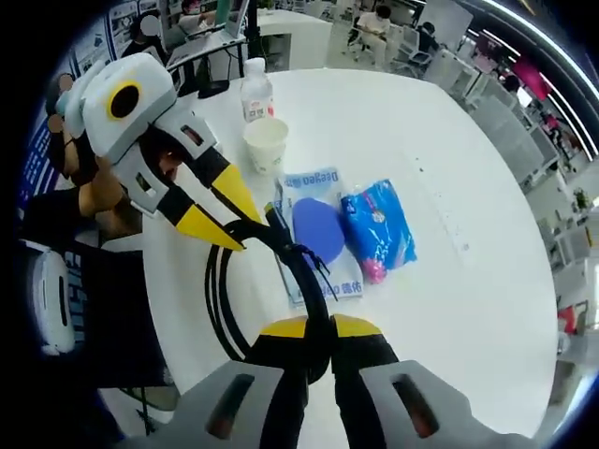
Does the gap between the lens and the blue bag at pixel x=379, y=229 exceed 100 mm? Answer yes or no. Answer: yes
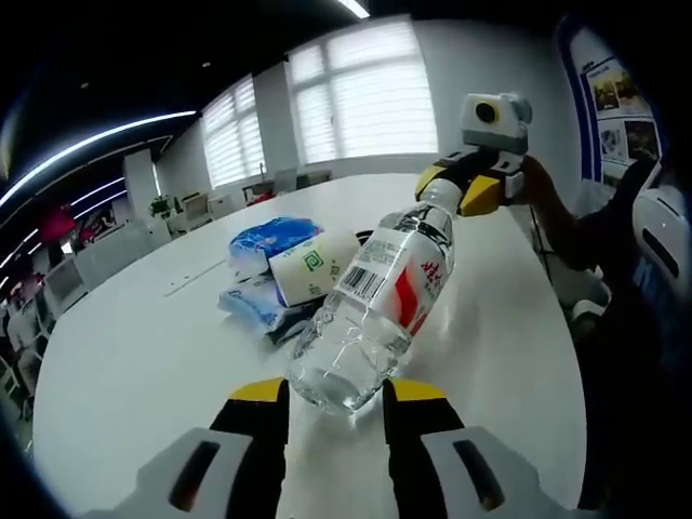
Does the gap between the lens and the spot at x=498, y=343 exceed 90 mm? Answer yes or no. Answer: yes
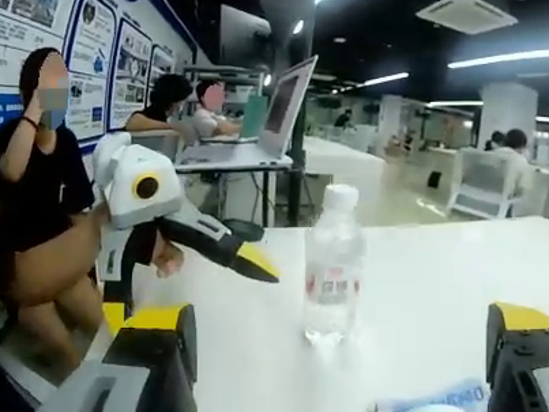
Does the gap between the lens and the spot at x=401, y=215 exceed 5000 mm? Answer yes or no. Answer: no
